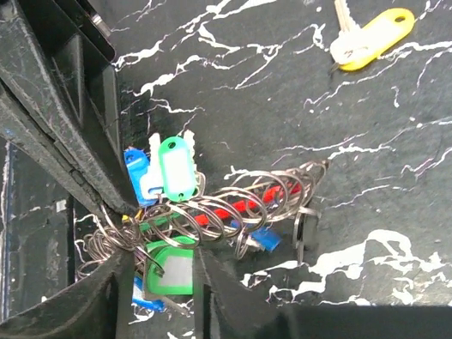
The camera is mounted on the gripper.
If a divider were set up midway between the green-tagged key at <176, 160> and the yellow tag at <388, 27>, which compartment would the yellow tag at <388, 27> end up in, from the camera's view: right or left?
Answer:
right
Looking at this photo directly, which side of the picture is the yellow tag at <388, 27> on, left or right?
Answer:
right
